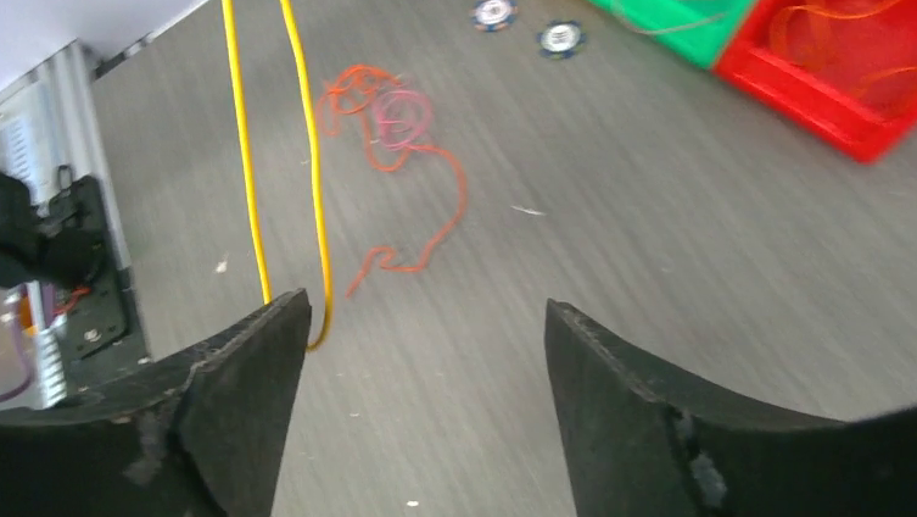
To come in line with the gripper, the small round disc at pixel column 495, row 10 has to travel across the image to the left.
To avoid the red bin at pixel column 836, row 53, the gripper should sidestep left.
